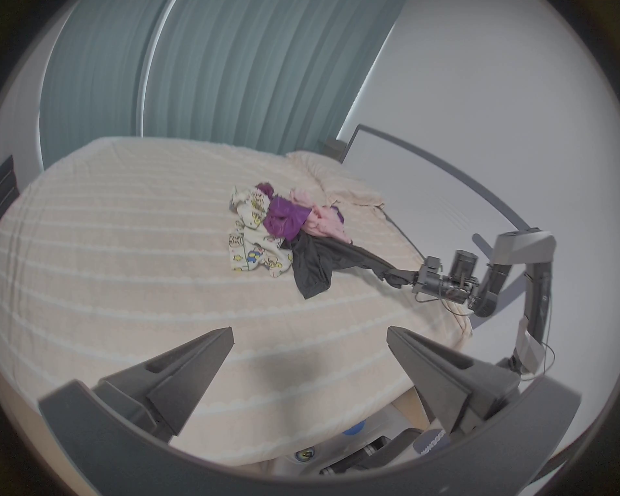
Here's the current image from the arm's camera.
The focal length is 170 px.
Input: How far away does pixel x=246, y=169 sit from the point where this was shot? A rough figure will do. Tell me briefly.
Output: Around 76 cm.
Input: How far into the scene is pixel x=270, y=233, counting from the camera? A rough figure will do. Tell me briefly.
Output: That's 40 cm.
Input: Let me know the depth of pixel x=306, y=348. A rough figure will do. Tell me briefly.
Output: Looks like 29 cm.
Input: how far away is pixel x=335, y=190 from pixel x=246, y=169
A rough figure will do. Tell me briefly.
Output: Just about 46 cm.
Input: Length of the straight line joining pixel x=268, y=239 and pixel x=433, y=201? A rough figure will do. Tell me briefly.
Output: Around 79 cm, point to point.
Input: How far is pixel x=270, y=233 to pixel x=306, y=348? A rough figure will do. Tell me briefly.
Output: ~27 cm
